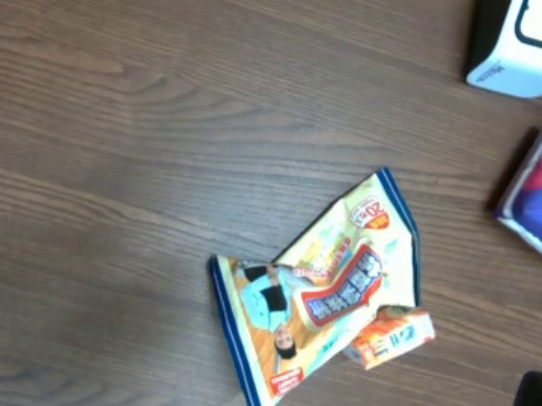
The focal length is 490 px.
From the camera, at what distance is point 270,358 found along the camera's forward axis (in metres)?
0.389

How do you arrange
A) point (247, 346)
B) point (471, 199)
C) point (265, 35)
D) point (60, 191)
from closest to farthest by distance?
point (247, 346) → point (60, 191) → point (265, 35) → point (471, 199)

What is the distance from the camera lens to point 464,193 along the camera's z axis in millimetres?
512

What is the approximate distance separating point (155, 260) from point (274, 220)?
0.384 feet

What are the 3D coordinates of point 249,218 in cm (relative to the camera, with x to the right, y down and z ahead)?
(-2.1, 1.5, 46.1)

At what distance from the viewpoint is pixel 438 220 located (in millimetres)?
503

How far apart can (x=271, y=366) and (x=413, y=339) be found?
133mm

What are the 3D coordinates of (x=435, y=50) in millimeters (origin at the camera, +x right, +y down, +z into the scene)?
(169, -157, 518)

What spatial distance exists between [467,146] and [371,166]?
4.28 inches

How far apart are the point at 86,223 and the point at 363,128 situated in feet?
0.918

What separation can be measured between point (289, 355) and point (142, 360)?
0.139m

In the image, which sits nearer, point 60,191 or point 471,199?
point 60,191

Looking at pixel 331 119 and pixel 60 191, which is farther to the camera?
pixel 331 119

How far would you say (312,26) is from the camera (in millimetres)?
492

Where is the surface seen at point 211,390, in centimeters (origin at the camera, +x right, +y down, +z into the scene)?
(-5.5, 17.3, 44.0)

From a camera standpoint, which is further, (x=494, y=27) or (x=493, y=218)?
(x=493, y=218)

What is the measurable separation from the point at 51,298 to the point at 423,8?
18.20 inches

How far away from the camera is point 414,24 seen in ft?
1.691

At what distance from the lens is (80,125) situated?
435 millimetres

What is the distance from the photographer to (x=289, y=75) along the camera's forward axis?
482 mm

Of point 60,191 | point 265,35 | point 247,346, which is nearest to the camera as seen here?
point 247,346

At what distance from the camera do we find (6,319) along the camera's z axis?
1.337 feet

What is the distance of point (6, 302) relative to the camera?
40.9 centimetres
